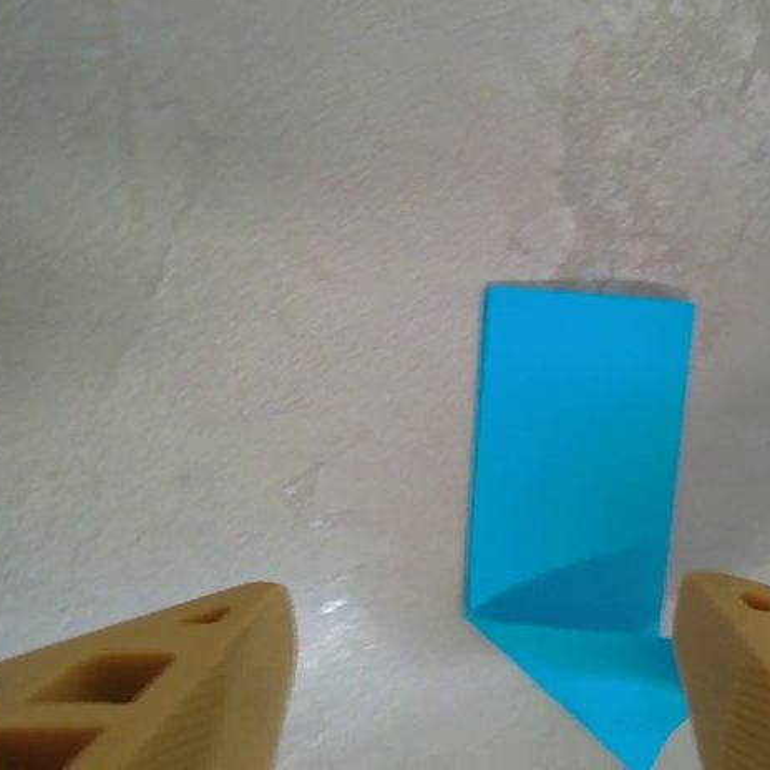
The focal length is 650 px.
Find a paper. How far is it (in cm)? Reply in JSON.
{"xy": [579, 455], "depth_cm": 22.1}
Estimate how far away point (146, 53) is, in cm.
12.9
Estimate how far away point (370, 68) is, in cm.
15.8
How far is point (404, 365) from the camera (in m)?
0.175
